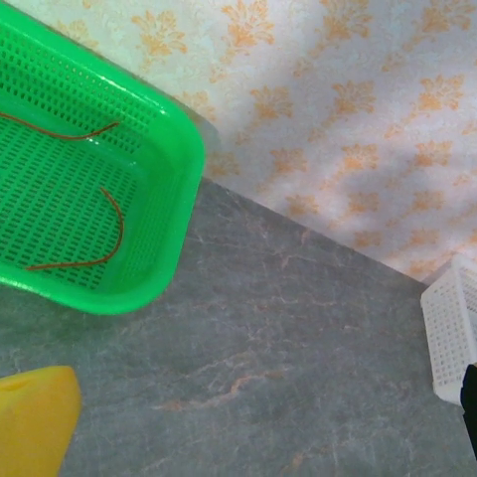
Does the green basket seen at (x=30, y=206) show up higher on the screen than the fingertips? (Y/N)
Y

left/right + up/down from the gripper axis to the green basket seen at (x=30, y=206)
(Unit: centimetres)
Left: 24.8 cm and down: 7.3 cm

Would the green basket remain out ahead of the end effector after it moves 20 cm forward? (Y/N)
Y

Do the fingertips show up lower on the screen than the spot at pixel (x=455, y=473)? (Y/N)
N

